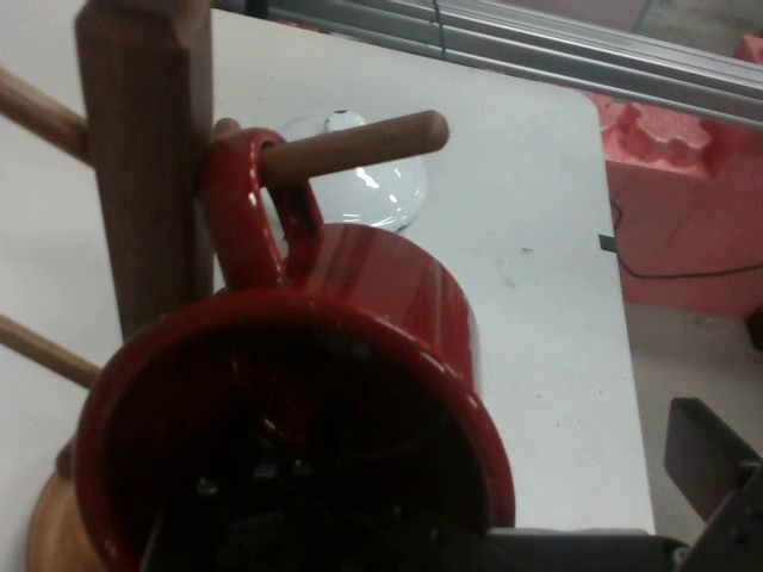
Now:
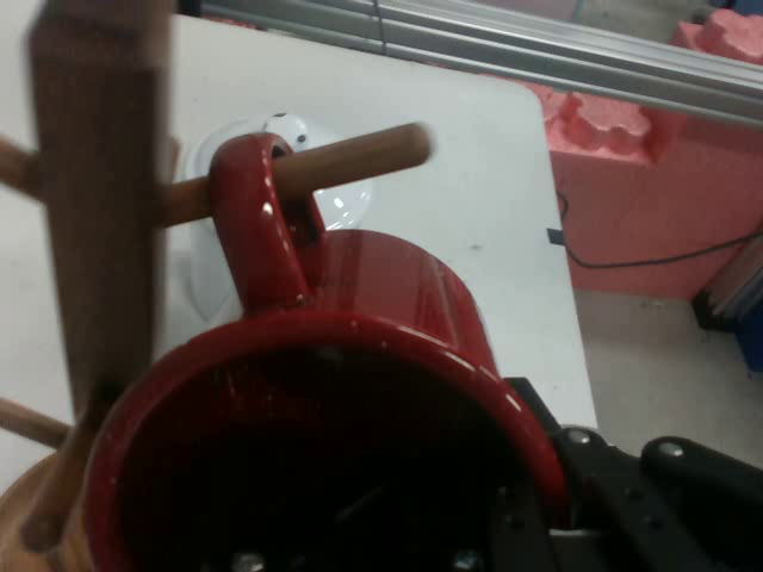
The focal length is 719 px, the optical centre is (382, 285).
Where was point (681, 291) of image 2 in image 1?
[736, 309]
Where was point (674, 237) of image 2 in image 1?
[730, 254]
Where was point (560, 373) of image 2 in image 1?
[605, 379]
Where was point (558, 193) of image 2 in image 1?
[612, 202]
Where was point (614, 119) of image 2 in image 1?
[674, 131]
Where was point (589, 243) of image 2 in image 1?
[642, 256]
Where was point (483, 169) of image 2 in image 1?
[536, 175]
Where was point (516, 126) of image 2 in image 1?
[572, 134]
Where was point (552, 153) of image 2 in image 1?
[608, 162]
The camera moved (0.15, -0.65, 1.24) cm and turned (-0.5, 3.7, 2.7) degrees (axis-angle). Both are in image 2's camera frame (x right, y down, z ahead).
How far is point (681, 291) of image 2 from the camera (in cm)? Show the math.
Same point in image 1: (736, 309)
Lens distortion: small
Without the rotation = (736, 309) rotated by (0.5, -3.7, -2.7) degrees = (681, 287)
Parallax in y = 287 - 291 = -4 px, too small to triangulate
Depth by eye ≈ 145.4 cm
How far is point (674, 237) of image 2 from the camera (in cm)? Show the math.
Same point in image 1: (730, 254)
Lens distortion: small
Without the rotation = (730, 254) rotated by (0.5, -3.7, -2.7) degrees = (673, 234)
Parallax in y = 234 - 237 = -3 px, too small to triangulate
Depth by eye ≈ 131.1 cm
